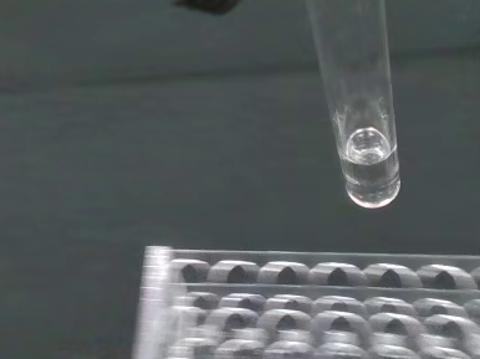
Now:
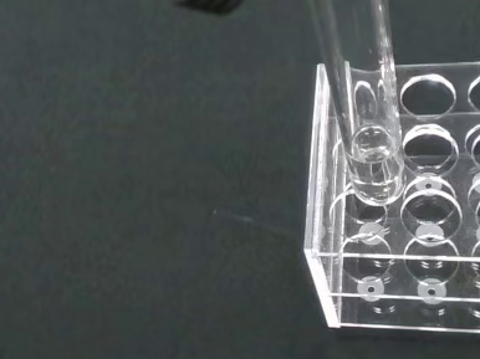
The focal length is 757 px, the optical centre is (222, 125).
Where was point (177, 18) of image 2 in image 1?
[68, 185]
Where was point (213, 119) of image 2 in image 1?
[92, 282]
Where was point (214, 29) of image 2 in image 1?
[99, 198]
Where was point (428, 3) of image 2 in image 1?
[274, 186]
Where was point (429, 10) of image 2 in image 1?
[275, 193]
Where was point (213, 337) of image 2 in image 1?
out of view
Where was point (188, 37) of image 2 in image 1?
[77, 204]
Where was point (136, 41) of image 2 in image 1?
[31, 205]
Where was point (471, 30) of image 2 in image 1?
[306, 213]
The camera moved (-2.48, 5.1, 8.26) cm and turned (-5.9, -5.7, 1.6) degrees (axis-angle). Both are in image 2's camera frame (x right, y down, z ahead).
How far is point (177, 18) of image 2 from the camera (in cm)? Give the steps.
Match in image 1: (68, 185)
Lens distortion: small
Corrected for the turn = (68, 185) rotated by (5.9, 5.7, -1.6) degrees = (146, 110)
Disparity in y = 110 - 18 = 92 px
Pixels from centre = 110 - 125 = -15 px
Depth = (focal length * move down - pixels from centre * move ahead) / disparity = (757 * 5.1 - (-15) * 8.26) / 92 = (3860.7 - (-123.9)) / 92 = 3984.6 / 92 = 43.3 cm
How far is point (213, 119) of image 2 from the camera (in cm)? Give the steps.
Match in image 1: (92, 282)
Lens distortion: small
Corrected for the turn = (92, 282) rotated by (5.9, 5.7, -1.6) degrees = (173, 203)
Disparity in y = 203 - 119 = 84 px
Pixels from centre = 203 - 125 = 78 px
Depth = (focal length * move down - pixels from centre * move ahead) / disparity = (757 * 5.1 - 78 * 8.26) / 84 = (3860.7 - 644.28) / 84 = 3216.42 / 84 = 38.3 cm
